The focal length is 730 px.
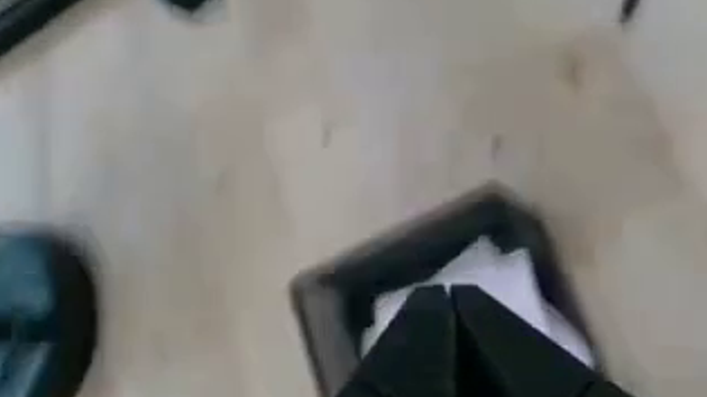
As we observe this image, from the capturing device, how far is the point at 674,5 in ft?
1.00

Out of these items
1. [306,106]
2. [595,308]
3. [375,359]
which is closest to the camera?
[375,359]

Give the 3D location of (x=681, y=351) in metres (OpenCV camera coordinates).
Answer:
(0.127, 0.059, 0.277)

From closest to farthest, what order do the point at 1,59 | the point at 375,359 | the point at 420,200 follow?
the point at 375,359 → the point at 420,200 → the point at 1,59

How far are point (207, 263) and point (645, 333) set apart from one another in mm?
238

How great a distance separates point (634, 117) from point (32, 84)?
16.97 inches

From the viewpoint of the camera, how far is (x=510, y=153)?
331 millimetres

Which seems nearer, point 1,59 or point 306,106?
point 306,106

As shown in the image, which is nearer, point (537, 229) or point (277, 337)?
point (537, 229)

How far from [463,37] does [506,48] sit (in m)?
0.02

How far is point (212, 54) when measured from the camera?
44.7cm

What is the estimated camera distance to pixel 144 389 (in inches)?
16.61

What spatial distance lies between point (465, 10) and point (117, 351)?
0.925 ft

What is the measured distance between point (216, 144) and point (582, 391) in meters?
0.38

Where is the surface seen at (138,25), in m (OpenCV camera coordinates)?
(-0.145, -0.117, 0.491)

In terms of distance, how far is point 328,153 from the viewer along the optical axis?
0.39 metres

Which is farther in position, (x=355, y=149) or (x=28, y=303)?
(x=28, y=303)

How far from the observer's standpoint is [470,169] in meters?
0.34

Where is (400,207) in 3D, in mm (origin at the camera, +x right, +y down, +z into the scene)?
(23, 4, 357)

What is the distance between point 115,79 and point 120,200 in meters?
0.09

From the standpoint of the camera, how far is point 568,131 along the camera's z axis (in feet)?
1.05

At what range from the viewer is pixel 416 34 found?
0.37 metres

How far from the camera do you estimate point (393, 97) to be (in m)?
0.37
